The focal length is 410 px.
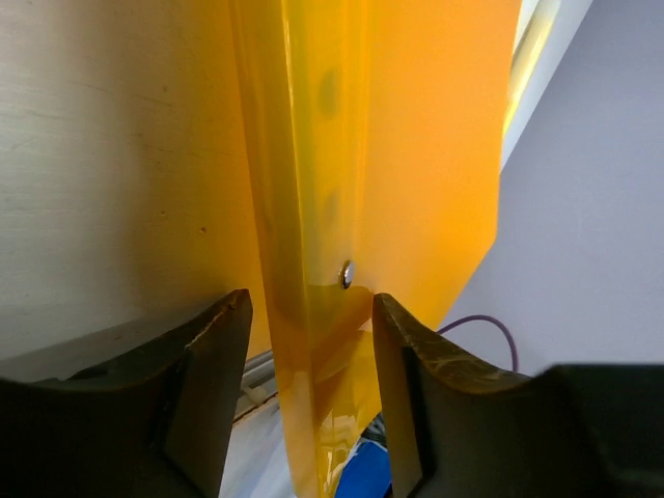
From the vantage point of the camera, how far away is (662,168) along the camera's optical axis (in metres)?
0.54

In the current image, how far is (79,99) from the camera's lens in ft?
0.24

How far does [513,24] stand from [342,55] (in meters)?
0.20

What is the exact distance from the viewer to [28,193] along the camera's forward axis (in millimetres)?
76

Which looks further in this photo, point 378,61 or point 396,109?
point 396,109

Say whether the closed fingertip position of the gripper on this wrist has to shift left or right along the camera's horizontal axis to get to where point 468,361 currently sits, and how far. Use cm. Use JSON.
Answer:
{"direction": "right", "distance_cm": 3.4}

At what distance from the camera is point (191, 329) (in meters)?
0.10

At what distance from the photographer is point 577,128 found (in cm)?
57.7

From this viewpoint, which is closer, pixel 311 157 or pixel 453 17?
pixel 311 157

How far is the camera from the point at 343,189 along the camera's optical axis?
12.5 centimetres

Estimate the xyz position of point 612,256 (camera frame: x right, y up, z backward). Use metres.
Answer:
(0.413, -0.005, -0.577)

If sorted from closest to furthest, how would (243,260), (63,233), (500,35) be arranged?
1. (63,233)
2. (243,260)
3. (500,35)

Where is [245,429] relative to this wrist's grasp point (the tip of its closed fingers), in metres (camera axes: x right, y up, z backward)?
(-0.039, -0.081, -0.077)

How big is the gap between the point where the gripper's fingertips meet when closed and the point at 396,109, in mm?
83

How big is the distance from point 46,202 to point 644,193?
0.69m

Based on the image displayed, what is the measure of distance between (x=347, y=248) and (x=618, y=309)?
2.015ft

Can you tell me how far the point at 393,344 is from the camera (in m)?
0.10

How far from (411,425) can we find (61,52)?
0.09m

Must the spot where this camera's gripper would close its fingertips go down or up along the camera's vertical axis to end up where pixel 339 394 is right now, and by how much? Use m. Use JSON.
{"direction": "down", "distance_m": 0.038}

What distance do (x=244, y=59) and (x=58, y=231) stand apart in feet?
0.18

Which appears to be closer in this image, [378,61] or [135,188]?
[135,188]

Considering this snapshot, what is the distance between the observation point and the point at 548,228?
609 mm

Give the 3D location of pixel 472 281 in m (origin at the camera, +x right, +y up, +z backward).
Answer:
(0.244, -0.047, -0.669)

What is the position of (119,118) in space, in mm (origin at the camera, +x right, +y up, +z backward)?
(-42, 28, -83)

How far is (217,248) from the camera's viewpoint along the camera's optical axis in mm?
131

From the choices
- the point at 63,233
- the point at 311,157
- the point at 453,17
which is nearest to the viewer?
the point at 63,233
